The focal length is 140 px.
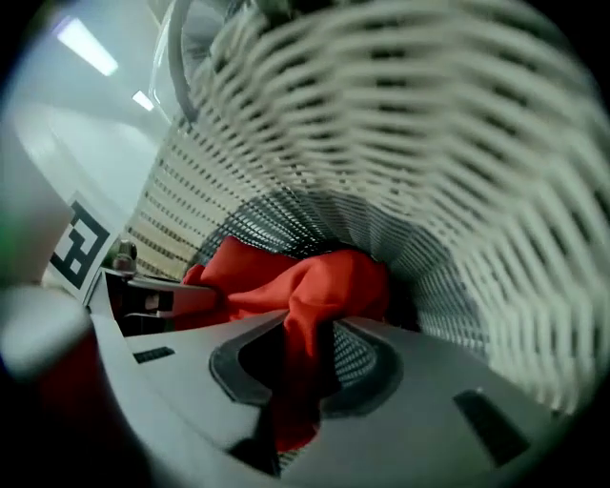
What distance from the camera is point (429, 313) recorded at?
4.91 inches

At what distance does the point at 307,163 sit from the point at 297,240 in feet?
0.646

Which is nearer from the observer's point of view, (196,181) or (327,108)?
(327,108)

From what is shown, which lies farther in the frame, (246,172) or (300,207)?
(300,207)

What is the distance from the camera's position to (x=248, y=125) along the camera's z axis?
0.284ft

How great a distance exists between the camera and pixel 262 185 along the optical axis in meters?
0.165

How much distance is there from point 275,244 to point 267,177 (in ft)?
0.563

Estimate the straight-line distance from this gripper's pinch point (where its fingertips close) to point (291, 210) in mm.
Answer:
142

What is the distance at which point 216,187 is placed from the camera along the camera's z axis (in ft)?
0.553

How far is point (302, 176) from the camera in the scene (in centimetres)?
13.1

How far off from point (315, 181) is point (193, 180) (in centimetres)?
16.6

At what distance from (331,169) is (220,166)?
12.8cm

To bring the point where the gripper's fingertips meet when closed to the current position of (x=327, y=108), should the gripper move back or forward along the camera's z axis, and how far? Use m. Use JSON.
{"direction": "back", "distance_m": 0.051}

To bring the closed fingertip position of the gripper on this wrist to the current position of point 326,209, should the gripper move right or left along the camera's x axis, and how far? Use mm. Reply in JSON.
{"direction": "right", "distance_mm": 28}

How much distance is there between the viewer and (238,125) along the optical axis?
0.289 feet

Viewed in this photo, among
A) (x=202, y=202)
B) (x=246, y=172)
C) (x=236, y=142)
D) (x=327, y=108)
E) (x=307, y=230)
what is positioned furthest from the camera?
(x=307, y=230)

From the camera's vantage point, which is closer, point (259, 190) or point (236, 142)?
point (236, 142)

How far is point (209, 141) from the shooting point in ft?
0.357

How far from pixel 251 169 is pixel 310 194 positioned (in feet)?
0.234

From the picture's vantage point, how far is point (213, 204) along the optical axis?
19.2 centimetres

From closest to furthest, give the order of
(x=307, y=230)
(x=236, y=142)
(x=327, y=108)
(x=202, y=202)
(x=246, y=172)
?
(x=327, y=108) < (x=236, y=142) < (x=246, y=172) < (x=202, y=202) < (x=307, y=230)

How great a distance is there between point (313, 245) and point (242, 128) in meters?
0.241

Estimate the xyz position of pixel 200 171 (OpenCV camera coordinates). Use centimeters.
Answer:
(-13.6, -8.9, 14.4)

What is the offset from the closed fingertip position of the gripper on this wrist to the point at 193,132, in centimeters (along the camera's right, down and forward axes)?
(-10.7, -16.1, -0.8)

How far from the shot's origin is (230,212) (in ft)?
0.686

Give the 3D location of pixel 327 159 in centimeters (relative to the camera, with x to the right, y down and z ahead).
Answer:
(1.3, -6.0, 9.7)

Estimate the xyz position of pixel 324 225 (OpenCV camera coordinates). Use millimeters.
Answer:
(23, -26, 226)
